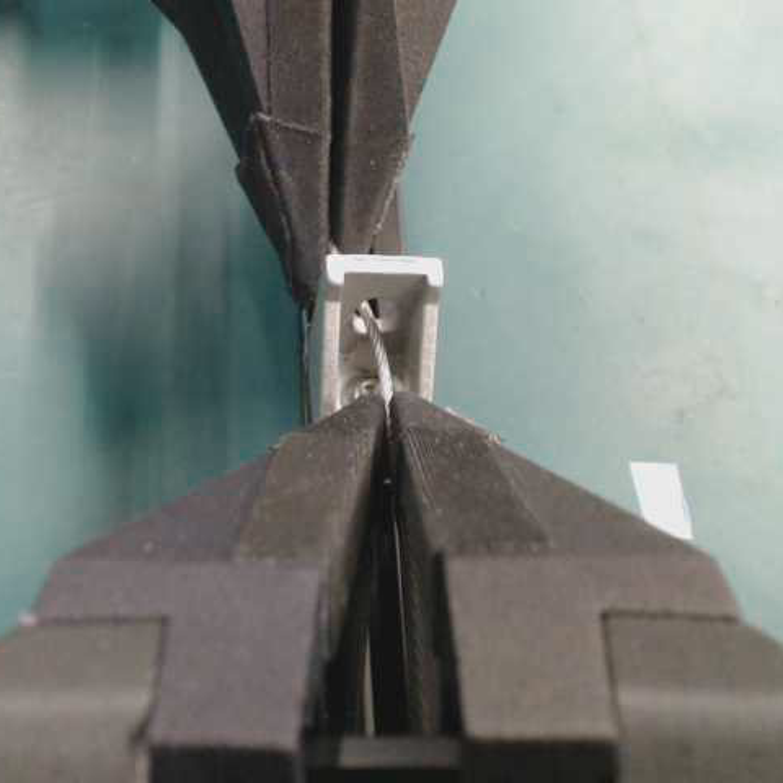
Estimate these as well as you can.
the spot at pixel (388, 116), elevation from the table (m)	0.071
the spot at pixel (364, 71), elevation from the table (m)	0.076
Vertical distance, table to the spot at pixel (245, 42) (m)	0.078
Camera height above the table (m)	0.192
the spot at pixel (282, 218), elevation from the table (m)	0.057
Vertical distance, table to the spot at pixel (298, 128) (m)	0.069
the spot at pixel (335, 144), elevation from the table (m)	0.066
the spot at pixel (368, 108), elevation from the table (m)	0.072
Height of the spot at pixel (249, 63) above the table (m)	0.076
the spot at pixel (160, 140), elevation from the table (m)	0.000
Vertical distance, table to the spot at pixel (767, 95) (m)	0.000
